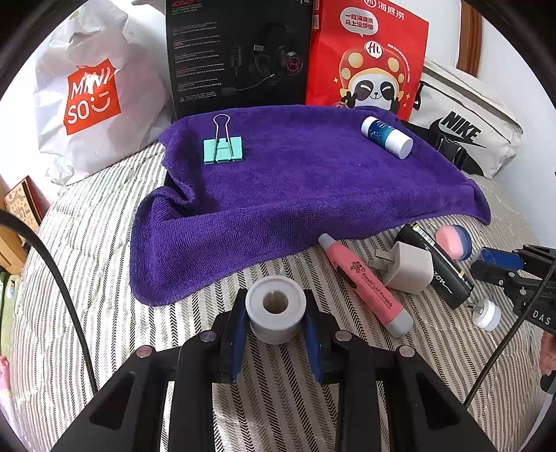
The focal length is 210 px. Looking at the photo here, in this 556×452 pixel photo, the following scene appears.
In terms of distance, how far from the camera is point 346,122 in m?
0.279

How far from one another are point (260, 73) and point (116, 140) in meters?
0.225

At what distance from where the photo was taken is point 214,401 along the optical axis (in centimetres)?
8.7

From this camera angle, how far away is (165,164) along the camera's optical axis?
0.155 m

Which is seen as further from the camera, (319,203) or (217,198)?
(217,198)

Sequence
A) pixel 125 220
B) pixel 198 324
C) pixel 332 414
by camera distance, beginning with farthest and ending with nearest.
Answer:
pixel 125 220 > pixel 198 324 > pixel 332 414

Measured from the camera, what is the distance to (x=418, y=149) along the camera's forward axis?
9.51 inches

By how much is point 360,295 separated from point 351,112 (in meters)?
0.285

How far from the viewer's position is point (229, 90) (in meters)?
0.253

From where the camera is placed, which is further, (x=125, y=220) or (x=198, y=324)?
(x=125, y=220)

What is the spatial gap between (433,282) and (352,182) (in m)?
0.122

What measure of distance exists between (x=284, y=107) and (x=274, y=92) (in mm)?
50

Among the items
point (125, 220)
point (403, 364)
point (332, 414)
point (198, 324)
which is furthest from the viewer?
point (125, 220)

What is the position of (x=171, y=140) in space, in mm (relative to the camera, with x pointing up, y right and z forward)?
(108, -112, 192)

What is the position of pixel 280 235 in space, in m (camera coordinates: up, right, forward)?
(0.004, 0.003, 0.133)

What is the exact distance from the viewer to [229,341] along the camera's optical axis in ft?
0.248

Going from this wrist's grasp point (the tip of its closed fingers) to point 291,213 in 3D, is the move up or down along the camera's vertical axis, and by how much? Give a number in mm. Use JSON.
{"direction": "up", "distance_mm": 51}

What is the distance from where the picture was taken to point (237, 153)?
20.9 cm

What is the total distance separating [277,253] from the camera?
0.468ft

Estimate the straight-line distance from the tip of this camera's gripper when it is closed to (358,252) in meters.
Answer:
0.071

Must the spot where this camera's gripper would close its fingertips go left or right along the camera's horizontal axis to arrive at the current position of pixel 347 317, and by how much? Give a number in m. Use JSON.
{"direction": "right", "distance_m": 0.045}

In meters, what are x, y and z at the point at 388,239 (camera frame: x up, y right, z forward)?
(0.002, 0.094, 0.159)

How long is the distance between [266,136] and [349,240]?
7.05 inches

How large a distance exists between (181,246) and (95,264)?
0.342ft

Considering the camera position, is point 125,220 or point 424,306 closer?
point 424,306

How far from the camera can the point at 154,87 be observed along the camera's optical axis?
0.204 metres

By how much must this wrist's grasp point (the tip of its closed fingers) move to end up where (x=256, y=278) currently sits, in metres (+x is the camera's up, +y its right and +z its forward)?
(0.011, -0.012, 0.005)
